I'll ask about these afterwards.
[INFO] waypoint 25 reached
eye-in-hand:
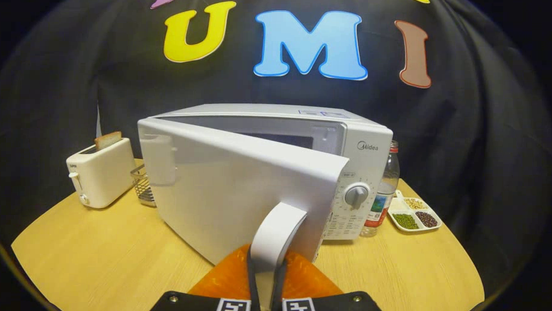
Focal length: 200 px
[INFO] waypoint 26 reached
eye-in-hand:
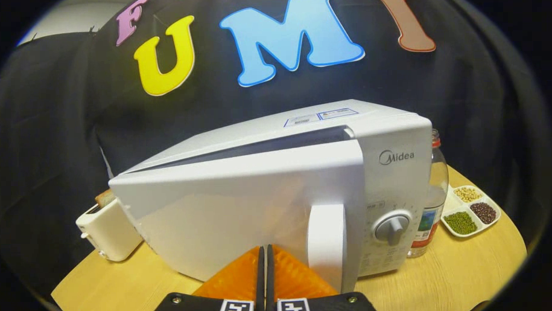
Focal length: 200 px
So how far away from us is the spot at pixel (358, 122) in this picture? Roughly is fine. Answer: Roughly 14 centimeters.
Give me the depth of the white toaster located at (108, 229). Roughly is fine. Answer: About 32 centimeters.
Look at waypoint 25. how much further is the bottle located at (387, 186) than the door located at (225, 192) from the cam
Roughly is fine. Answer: I'd say 13 centimeters.
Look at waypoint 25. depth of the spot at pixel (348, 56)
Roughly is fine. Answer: Its depth is about 51 centimeters.
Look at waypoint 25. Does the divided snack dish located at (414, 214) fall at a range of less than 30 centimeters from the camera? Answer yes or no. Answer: no
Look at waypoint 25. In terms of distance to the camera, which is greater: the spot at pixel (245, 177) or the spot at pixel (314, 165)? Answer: The spot at pixel (245, 177) is farther.
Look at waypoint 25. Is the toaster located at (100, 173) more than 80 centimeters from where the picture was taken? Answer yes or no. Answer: no
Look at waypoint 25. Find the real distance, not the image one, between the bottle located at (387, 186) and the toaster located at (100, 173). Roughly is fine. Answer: Approximately 63 centimeters.
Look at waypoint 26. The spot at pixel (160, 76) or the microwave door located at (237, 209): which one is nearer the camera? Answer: The microwave door located at (237, 209) is nearer the lens.
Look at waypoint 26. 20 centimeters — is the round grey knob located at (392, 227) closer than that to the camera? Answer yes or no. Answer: yes
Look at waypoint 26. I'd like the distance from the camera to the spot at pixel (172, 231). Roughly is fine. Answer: 18 centimeters or so.
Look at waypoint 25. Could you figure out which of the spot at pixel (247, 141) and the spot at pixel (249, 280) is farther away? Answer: Farther: the spot at pixel (247, 141)
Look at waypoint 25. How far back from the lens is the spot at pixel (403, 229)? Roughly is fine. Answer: 33 centimeters or so.
